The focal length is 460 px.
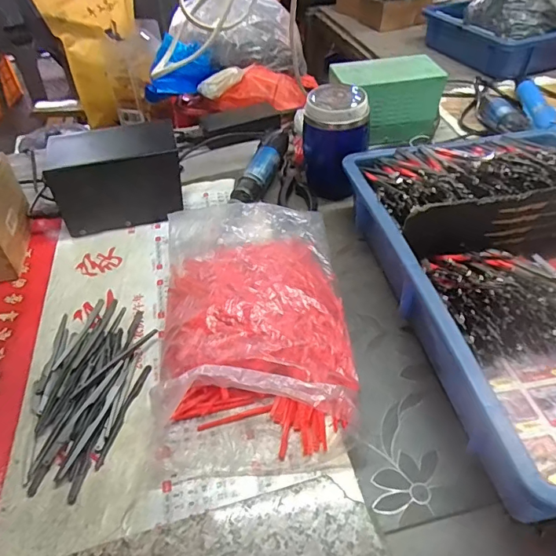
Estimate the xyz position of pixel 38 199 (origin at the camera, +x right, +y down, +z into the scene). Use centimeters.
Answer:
(-34.6, -11.4, 67.0)

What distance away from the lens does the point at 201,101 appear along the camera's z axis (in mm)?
876

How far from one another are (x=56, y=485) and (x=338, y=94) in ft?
1.720

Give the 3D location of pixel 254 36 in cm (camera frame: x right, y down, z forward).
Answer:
(-4.3, -43.4, 83.2)

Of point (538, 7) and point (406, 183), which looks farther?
point (538, 7)

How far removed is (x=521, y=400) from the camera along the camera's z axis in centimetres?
40.0

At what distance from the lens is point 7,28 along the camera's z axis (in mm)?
2213

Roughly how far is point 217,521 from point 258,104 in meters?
0.676

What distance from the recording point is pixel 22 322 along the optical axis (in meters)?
0.512

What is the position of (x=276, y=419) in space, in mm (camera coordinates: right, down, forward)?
(-1, 122, 399)

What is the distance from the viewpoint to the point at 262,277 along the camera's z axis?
1.509ft

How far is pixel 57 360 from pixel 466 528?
388 mm

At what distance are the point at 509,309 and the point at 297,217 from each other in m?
0.248

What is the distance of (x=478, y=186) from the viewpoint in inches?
19.43

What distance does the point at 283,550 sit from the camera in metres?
0.304

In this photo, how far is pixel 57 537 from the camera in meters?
0.343

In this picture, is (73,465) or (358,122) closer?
(73,465)

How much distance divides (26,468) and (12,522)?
4.1 cm

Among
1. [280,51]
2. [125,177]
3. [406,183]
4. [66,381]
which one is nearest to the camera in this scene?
[66,381]

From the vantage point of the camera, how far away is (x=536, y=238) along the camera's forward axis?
522 mm

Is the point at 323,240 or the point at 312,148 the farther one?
the point at 312,148

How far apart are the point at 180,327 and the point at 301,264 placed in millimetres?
144

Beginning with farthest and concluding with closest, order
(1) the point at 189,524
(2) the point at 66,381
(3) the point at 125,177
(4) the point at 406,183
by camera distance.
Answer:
(3) the point at 125,177, (4) the point at 406,183, (2) the point at 66,381, (1) the point at 189,524
